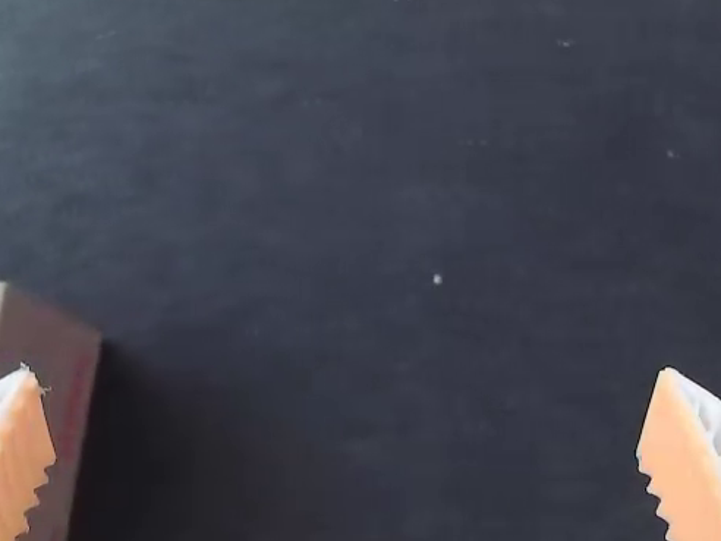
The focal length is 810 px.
the depth at the spot at pixel <718, 97>?
33.1 centimetres.
Quick one: depth of the spot at pixel <636, 43>?
34.2 centimetres.
need distance the spot at pixel <19, 280> to the spot at pixel <585, 235>
24.3 centimetres.
